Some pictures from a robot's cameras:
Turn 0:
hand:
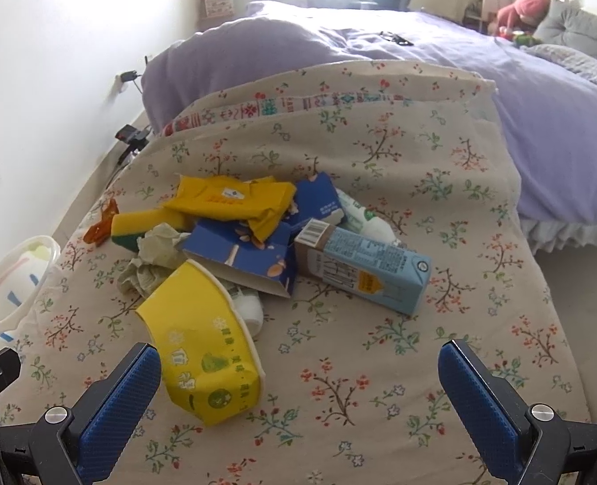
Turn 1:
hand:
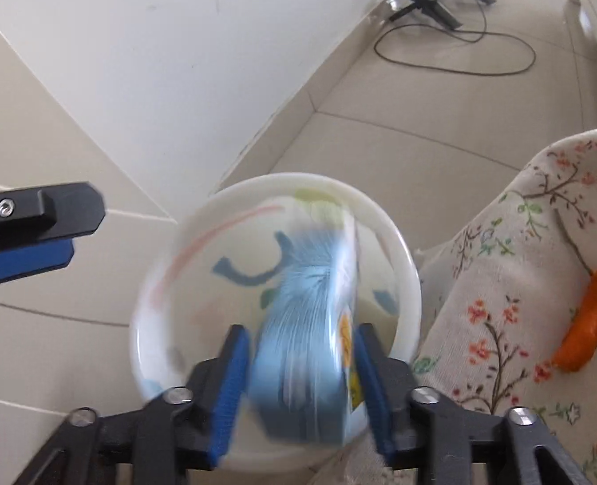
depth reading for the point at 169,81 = 13.9 in
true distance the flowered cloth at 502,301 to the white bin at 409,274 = 2.3 in
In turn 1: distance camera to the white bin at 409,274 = 6.2 in
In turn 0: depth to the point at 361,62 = 11.5 in
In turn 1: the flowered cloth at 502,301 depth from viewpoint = 5.0 in
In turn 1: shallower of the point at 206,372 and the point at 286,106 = the point at 206,372
